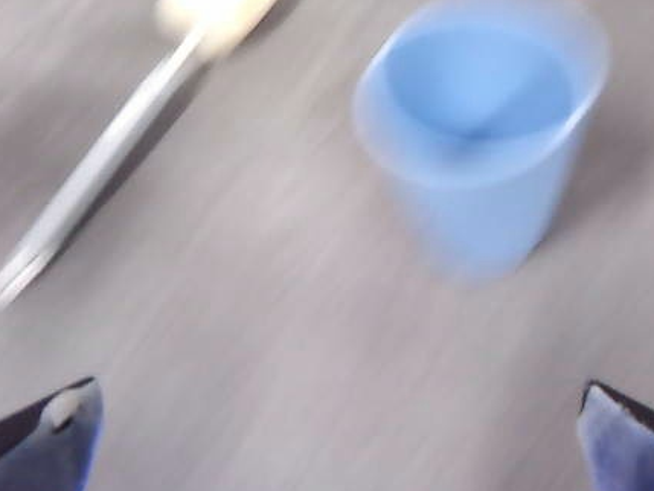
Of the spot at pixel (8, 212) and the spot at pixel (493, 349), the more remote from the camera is the spot at pixel (8, 212).
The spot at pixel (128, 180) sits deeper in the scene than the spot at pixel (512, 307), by 8.7 centimetres.
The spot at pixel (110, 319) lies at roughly 35.8 centimetres from the camera.
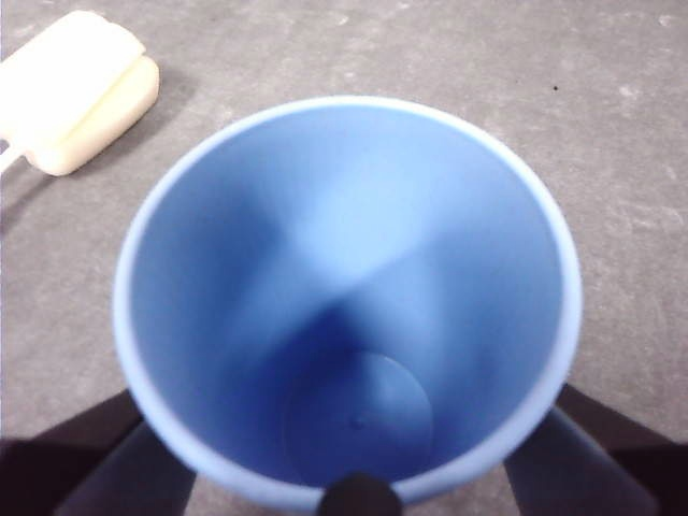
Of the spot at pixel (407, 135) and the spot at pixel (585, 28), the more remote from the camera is the spot at pixel (585, 28).
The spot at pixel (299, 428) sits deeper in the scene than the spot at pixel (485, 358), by 4.1 centimetres.
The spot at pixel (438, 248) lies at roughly 11.7 centimetres from the camera.
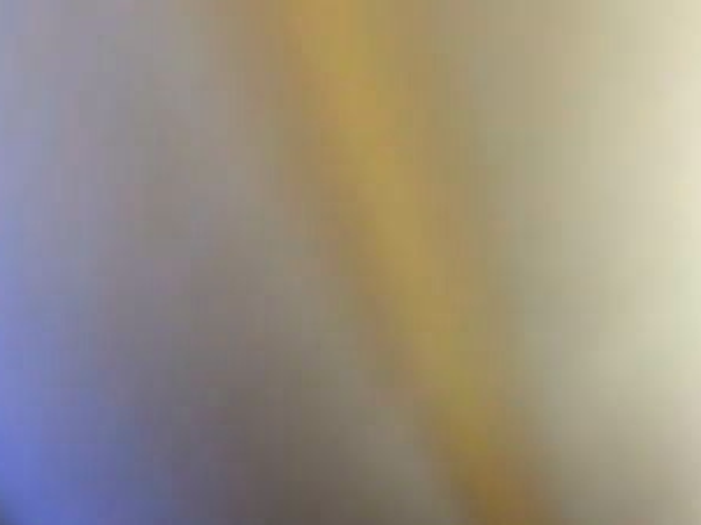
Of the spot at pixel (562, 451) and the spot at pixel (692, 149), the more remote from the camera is the spot at pixel (692, 149).
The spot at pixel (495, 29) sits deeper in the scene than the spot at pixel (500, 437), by 2.5 centimetres.
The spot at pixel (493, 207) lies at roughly 14.5 centimetres from the camera.
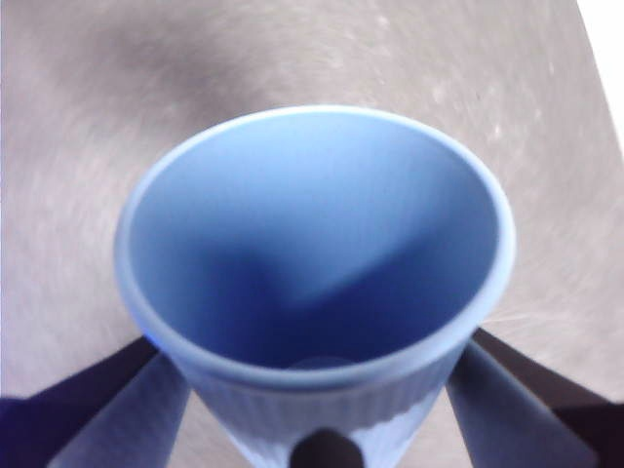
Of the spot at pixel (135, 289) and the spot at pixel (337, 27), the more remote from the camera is the spot at pixel (337, 27).
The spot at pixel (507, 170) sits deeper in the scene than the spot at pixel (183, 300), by 31.4 centimetres.
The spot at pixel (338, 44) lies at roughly 29.7 centimetres from the camera.
